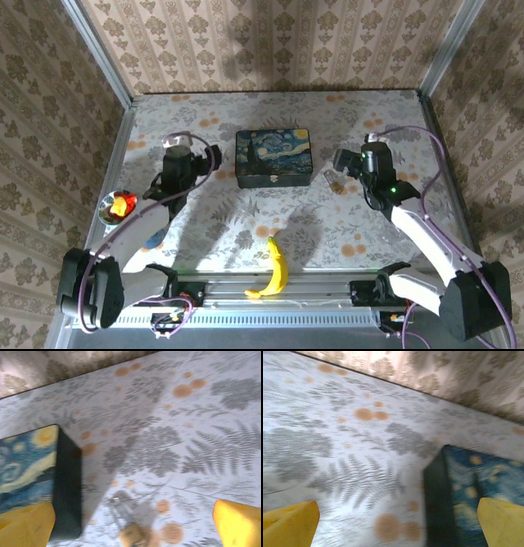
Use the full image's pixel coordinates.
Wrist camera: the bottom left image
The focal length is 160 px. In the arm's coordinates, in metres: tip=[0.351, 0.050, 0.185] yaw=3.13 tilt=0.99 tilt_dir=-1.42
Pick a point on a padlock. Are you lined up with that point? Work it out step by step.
Padlock: at (131, 535)
Where the gripper would land if lowered straight down: (160, 529)
Offset right in the image ≈ -0.042 m
Offset up in the image ≈ -0.007 m
Image right, in the arm's axes = (cos(yaw), sin(yaw)) = (cos(3.13), sin(3.13)) = (-1.000, 0.012)
Image up, in the arm's axes = (-sin(yaw), cos(yaw)) = (-0.012, -1.000)
Move = offset right × image right + offset up × image up = -0.042 × (-1.000, 0.012) + (-0.007) × (-0.012, -1.000) = (0.042, 0.006) m
New position = tip + move = (0.351, 0.050) + (0.042, 0.006) = (0.393, 0.056) m
Length of the move = √(0.042² + 0.006²) = 0.042 m
Lined up (within 0.02 m)? 0.042 ≥ 0.02, so no
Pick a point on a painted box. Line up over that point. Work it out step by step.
Painted box: at (29, 460)
Where the gripper would land if lowered straight down: (160, 529)
Offset right in the image ≈ -0.182 m
Offset up in the image ≈ 0.093 m
Image right, in the arm's axes = (cos(yaw), sin(yaw)) = (cos(3.13), sin(3.13)) = (-1.000, 0.012)
Image up, in the arm's axes = (-sin(yaw), cos(yaw)) = (-0.012, -1.000)
Move = offset right × image right + offset up × image up = -0.182 × (-1.000, 0.012) + 0.093 × (-0.012, -1.000) = (0.181, -0.095) m
New position = tip + move = (0.351, 0.050) + (0.181, -0.095) = (0.532, -0.045) m
Length of the move = √(0.181² + (-0.095)²) = 0.204 m
Lined up before moving (within 0.02 m)? 0.204 ≥ 0.02, so no
